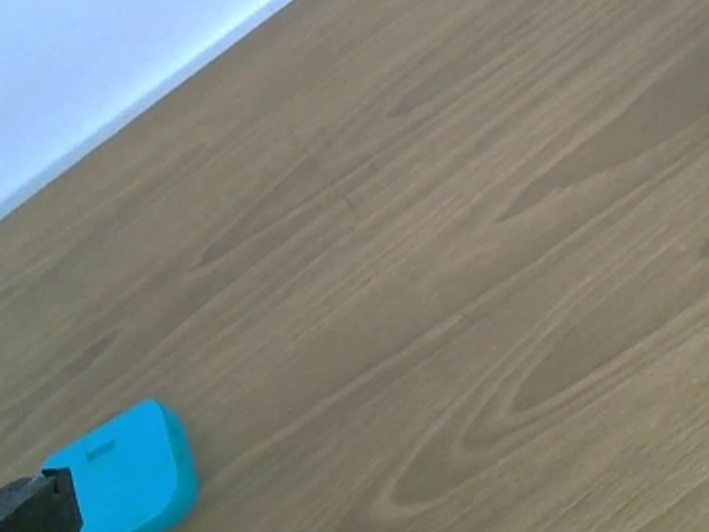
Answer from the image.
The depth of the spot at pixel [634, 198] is 326 mm.
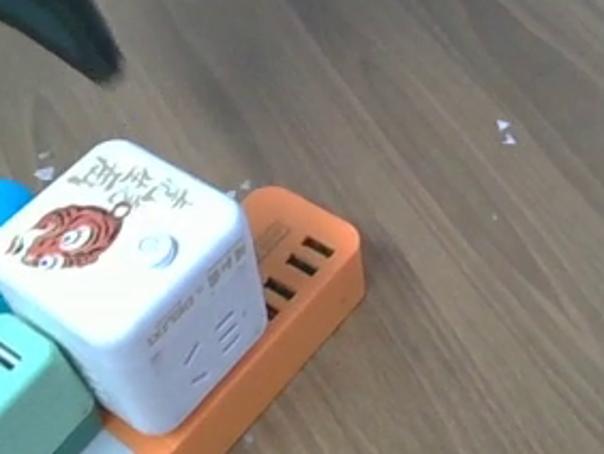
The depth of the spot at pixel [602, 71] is 388 mm.
